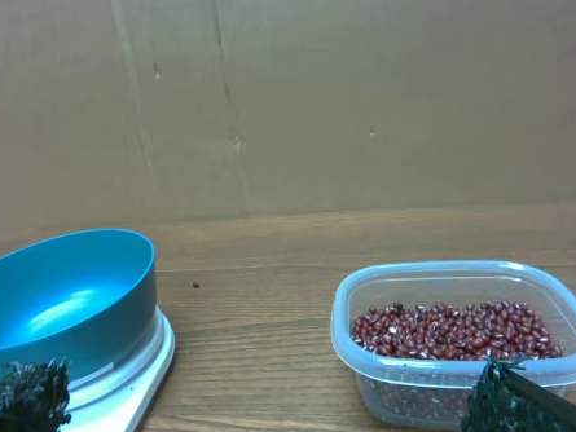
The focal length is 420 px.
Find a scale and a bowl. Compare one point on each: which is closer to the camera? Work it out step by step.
Scale: pixel (111, 395), depth ≈ 31.1 cm
Bowl: pixel (57, 303), depth ≈ 39.6 cm
Comparison: 31.1 < 39.6
Answer: scale
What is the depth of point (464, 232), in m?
0.516
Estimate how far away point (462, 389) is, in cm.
23.5
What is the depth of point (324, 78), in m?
0.550
